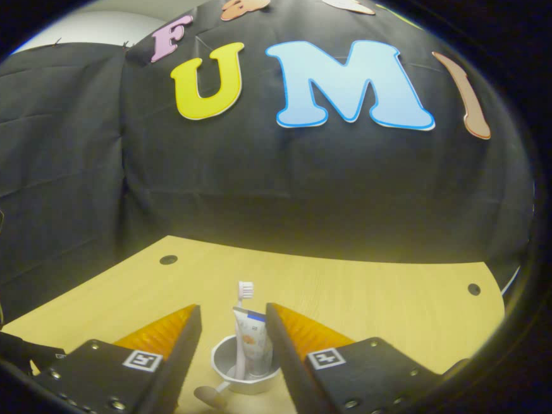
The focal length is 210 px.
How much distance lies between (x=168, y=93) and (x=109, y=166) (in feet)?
1.395

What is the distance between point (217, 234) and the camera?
0.622 meters

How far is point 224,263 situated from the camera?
19.35 inches

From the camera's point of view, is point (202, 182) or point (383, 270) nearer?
point (383, 270)

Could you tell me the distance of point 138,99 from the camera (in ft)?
1.856

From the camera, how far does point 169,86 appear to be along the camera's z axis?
511 mm

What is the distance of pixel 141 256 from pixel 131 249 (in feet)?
1.093

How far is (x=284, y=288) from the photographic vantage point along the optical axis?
0.402 metres

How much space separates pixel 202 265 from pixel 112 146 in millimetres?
693

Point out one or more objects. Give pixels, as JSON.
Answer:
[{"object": "white mug", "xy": [237, 386]}]

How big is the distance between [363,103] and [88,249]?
103.0 cm

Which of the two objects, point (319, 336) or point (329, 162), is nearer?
point (319, 336)

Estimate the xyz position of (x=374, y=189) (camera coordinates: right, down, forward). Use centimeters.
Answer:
(22.9, -4.8, 42.9)

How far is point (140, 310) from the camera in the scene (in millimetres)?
284

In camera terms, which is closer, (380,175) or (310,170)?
(380,175)

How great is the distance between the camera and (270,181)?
0.515 m

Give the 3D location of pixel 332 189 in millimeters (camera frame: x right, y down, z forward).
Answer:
(134, -46, 468)

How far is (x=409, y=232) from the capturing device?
425mm
